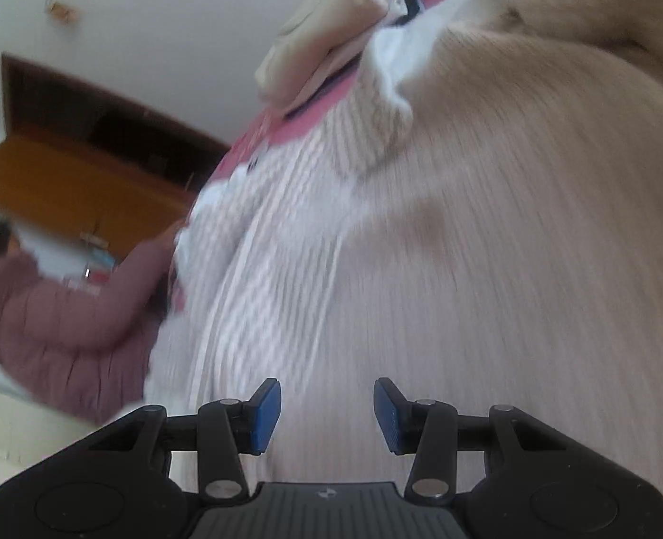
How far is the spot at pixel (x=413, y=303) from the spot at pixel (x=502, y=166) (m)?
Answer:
Estimated: 0.085 m.
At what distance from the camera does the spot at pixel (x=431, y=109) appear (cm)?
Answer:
Looks like 21.2 cm.
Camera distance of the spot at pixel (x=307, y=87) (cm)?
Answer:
About 47.3 cm from the camera.
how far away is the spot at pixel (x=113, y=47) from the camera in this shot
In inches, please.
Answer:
It's roughly 49.0 in from the lens.
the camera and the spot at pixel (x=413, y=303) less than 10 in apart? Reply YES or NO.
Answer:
YES.
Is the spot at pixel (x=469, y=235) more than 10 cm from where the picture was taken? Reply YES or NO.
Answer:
YES.
